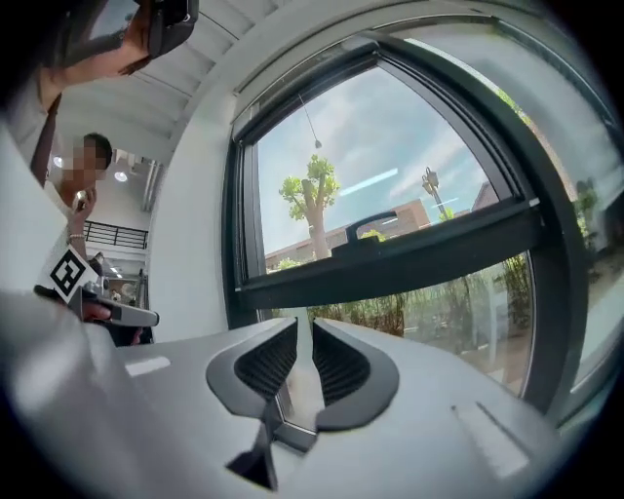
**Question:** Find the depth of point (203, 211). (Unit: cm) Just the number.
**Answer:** 49.6

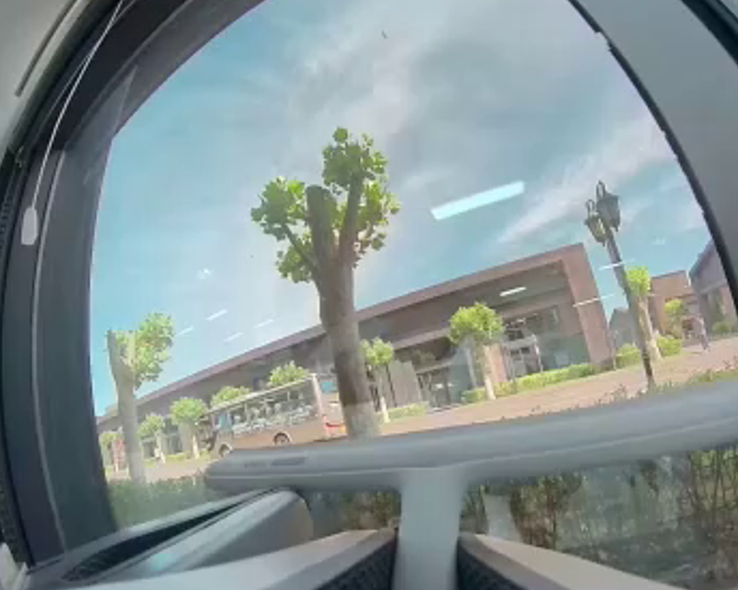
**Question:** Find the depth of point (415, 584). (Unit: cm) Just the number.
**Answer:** 7.2

